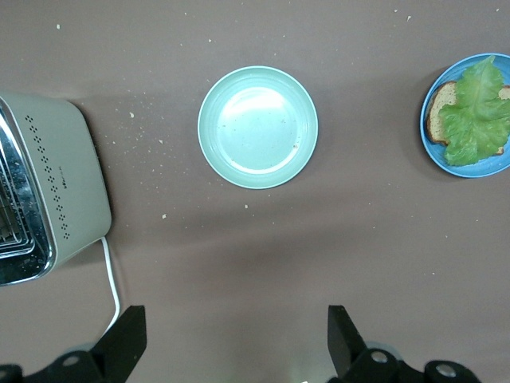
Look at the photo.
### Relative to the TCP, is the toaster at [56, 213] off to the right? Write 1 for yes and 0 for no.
0

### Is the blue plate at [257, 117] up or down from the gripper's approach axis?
up

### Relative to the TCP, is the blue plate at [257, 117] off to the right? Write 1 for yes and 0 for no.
1

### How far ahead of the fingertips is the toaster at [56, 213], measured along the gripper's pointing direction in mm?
240 mm

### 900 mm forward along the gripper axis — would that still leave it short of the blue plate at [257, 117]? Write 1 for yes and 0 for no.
0

